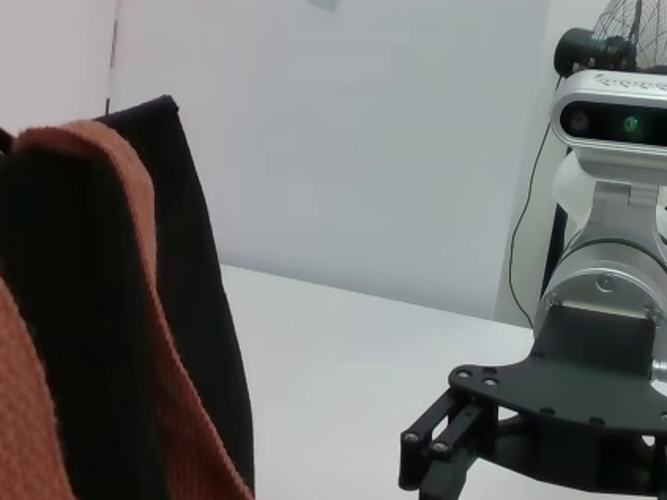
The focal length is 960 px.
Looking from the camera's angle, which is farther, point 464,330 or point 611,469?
point 464,330

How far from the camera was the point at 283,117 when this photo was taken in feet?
2.933

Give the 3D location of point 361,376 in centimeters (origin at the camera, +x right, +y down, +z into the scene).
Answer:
(2.0, 8.8, 67.6)

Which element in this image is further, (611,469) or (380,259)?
(380,259)

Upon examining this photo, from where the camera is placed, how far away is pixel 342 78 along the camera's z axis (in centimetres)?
86.9

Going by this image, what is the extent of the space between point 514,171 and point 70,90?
0.411 m

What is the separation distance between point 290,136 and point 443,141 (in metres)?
0.146

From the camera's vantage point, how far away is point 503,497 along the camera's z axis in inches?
20.84

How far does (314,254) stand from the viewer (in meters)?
0.905

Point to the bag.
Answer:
(78, 350)

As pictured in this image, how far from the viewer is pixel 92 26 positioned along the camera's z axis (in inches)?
35.39

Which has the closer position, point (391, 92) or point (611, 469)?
point (611, 469)

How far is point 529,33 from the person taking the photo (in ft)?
2.646

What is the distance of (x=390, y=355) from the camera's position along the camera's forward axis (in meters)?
0.724

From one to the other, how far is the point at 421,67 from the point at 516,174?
4.99 inches

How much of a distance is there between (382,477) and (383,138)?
399 millimetres

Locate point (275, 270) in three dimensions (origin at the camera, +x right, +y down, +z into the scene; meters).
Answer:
(-0.056, 0.020, 0.921)

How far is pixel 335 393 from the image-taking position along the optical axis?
0.645m
